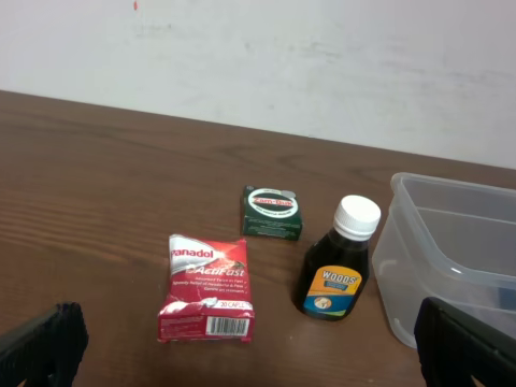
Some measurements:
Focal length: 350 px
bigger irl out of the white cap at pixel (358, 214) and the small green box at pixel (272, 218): the small green box
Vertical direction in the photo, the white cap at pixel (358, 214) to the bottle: down.
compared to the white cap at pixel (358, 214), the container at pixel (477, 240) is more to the right in this shot.
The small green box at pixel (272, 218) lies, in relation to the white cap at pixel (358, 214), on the left side of it in the image.
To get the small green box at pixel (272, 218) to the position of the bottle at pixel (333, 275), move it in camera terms 38 mm right, 36 mm down and 102 mm back.
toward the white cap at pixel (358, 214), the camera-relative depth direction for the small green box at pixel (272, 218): closer
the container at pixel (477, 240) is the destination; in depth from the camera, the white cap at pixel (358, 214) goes farther
